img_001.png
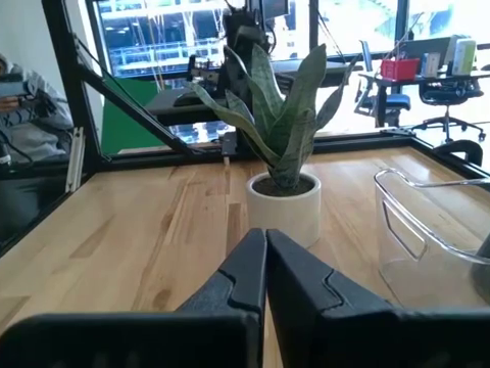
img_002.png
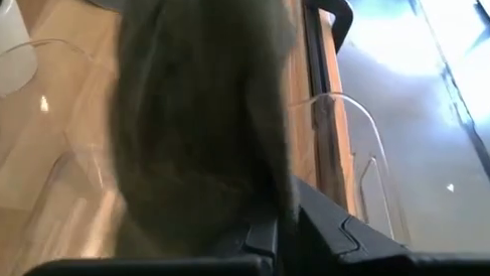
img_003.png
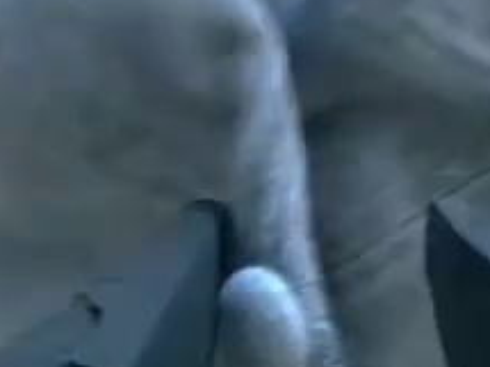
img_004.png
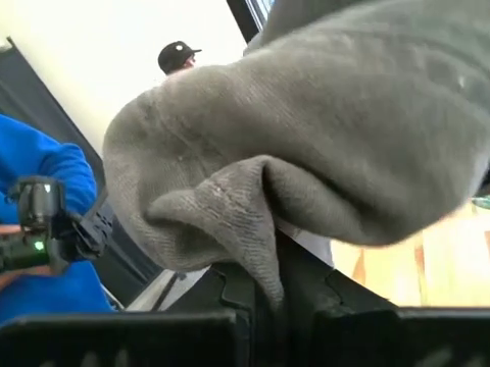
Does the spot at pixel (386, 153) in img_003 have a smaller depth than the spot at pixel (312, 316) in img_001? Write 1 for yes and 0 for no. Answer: 0
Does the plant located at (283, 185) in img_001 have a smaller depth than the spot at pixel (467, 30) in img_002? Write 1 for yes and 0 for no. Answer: 1
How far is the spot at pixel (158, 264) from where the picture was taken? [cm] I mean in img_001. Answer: 41.3 centimeters
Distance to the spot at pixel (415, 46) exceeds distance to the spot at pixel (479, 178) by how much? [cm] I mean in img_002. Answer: 65.0 centimeters
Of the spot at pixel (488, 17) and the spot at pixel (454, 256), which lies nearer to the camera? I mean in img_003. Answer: The spot at pixel (454, 256)
